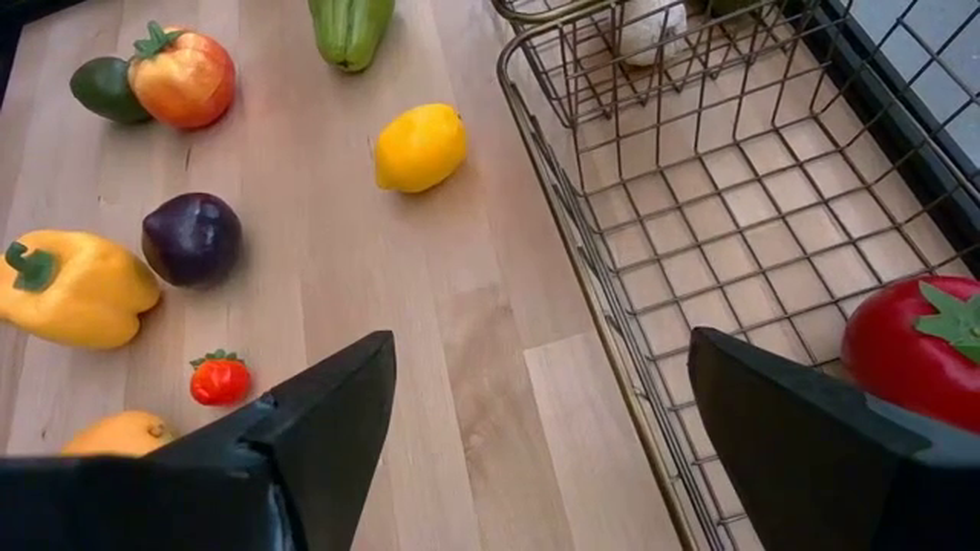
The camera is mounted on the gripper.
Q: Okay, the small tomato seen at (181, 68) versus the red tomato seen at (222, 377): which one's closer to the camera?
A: the red tomato
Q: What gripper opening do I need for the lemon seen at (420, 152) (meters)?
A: 0.060m
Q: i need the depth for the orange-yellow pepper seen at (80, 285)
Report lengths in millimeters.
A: 318mm
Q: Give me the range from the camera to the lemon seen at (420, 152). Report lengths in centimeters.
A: 32.5cm
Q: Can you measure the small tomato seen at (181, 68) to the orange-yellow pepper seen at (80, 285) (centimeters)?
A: 19.0cm
